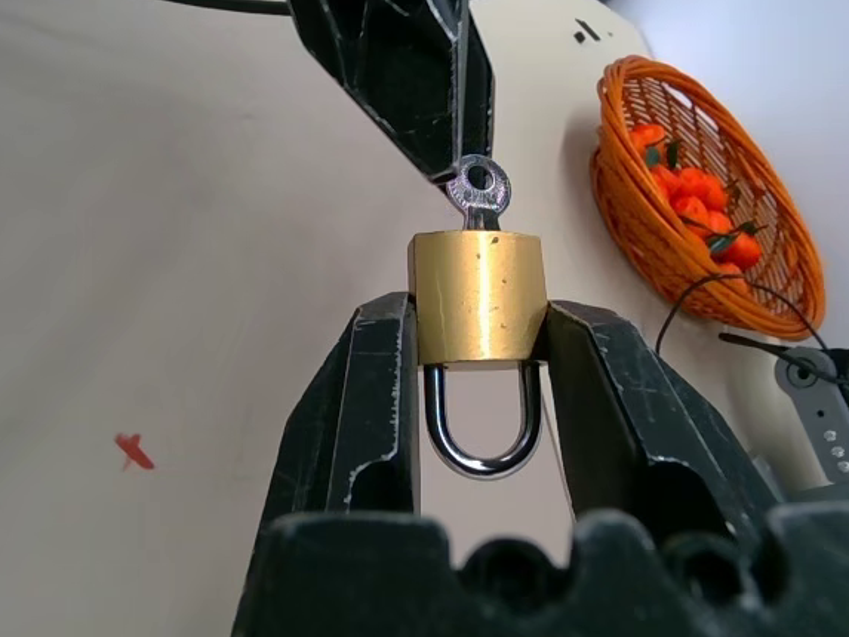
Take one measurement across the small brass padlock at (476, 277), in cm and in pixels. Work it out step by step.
Physical size: about 5.9 cm
Edge pixels: (462, 164), (501, 476)
Size in pixels = sqrt((501 - 462)^2 + (476 - 164)^2) = 314 px
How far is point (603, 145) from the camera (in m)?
0.454
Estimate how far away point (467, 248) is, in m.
0.099
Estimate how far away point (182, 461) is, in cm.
20.5
